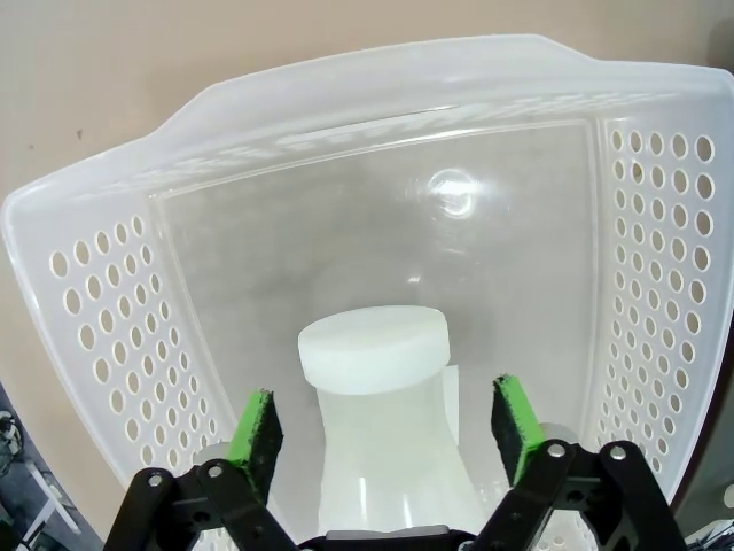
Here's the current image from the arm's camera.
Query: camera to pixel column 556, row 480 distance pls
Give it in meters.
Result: 0.084 m
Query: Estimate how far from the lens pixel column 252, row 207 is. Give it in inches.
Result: 6.0 in
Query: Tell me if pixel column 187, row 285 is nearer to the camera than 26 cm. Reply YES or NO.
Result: YES
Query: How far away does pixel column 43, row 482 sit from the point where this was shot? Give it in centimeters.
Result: 133.2 cm
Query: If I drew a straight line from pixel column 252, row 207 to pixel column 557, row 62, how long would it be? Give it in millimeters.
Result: 117 mm
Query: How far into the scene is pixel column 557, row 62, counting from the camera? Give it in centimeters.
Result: 7.2 cm
